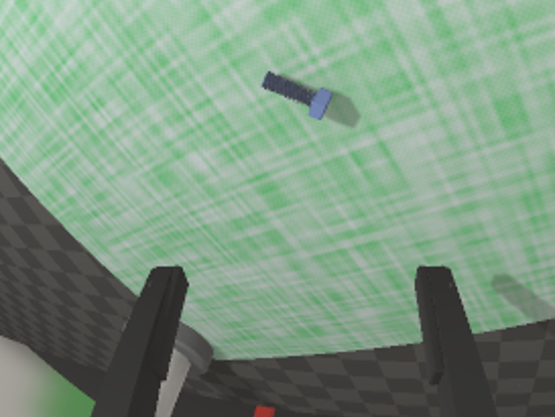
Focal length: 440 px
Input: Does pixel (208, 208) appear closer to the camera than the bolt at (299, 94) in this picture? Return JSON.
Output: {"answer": false}
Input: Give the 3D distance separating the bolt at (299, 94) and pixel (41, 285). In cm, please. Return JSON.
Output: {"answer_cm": 41.5}
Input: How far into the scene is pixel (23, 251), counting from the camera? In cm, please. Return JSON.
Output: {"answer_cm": 40.6}
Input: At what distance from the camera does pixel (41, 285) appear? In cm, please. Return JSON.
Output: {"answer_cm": 45.3}
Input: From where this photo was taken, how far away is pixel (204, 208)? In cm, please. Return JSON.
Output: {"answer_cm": 25.9}
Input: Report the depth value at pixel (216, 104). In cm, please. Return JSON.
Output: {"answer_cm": 20.3}
